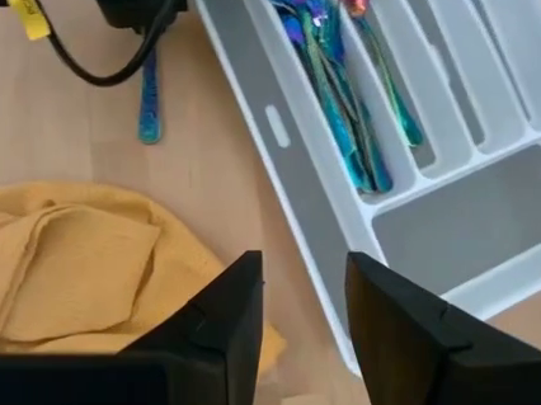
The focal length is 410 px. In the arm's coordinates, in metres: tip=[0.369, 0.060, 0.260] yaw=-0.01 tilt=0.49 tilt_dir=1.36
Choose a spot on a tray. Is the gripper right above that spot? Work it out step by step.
Tray: at (498, 217)
Spot straight below the gripper: (250, 259)
Error right in the picture ≈ 0.249 m
Error up in the picture ≈ 0.041 m
Picture right, in the arm's axes = (cos(yaw), sin(yaw)) = (cos(-0.01), sin(-0.01)) = (1.000, -0.010)
Picture up, in the arm's axes = (-sin(yaw), cos(yaw)) = (0.010, 1.000)
Move = error right * picture right + error up * picture up = 0.249 * (1.000, -0.010) + 0.041 * (0.010, 1.000) = (0.249, 0.039) m
Target = tip + move = (0.369, 0.060) + (0.249, 0.039) = (0.618, 0.099) m
Distance to move = sqrt(0.249^2 + 0.039^2) = 0.252 m
Lined up (within 0.02 m)? 0.252 >= 0.02, so no
